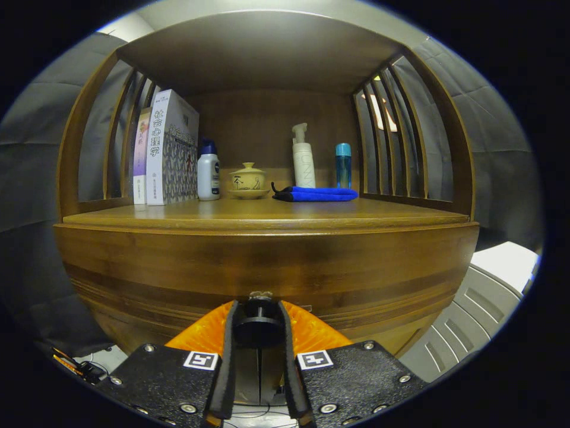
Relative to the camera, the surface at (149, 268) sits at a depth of 146mm.
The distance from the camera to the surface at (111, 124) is 200mm.
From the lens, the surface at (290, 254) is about 156mm away.
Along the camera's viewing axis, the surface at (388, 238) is 166mm out.
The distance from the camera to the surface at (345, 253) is 161mm.
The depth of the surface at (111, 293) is 140mm.
